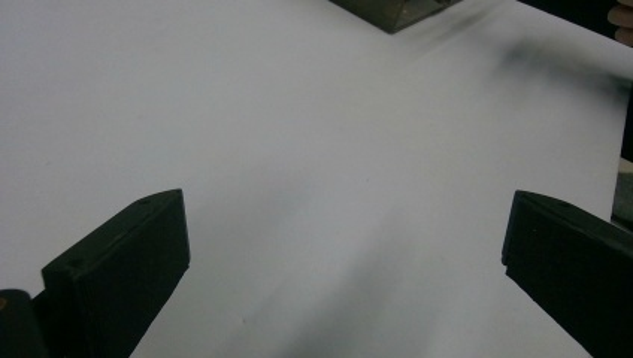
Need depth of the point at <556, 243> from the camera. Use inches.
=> 2.8 inches
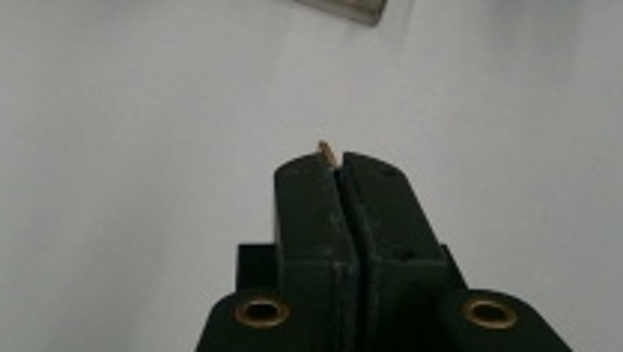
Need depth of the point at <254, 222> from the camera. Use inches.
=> 10.3 inches
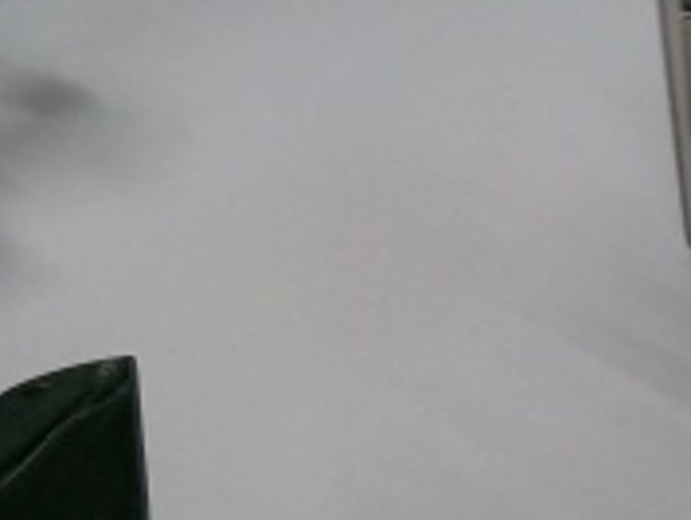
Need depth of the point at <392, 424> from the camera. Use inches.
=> 8.4 inches
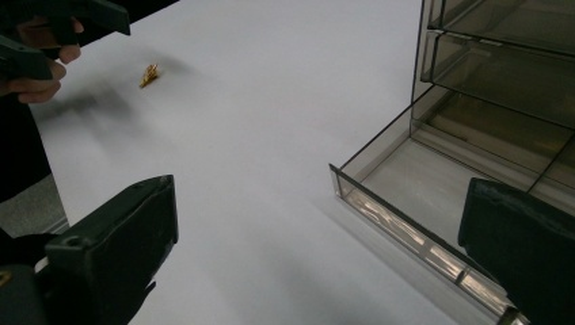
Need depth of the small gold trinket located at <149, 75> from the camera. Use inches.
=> 13.6 inches
